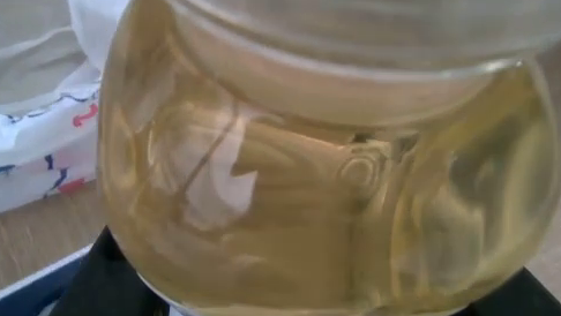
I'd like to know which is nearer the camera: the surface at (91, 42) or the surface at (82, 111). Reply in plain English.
The surface at (82, 111), by the look of it.

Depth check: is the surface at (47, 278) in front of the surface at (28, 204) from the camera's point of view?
yes

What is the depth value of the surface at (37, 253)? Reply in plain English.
It's about 20.3 cm away.

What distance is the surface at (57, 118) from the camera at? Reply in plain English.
I'd say 16.3 cm.

